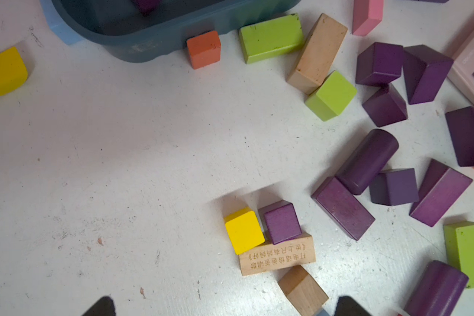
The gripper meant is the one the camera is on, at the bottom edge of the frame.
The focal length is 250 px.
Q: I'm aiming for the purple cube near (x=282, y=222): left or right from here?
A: Right, as far as I can tell.
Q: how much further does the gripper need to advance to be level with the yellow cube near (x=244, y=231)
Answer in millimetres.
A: Estimated 115 mm.
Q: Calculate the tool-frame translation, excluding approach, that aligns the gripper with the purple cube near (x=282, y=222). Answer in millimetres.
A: Go 53 mm right and 53 mm down.
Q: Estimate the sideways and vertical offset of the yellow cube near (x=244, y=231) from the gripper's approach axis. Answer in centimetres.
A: It's 1.8 cm right and 5.8 cm down.
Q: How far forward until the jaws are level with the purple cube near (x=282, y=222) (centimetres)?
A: Estimated 12.1 cm.
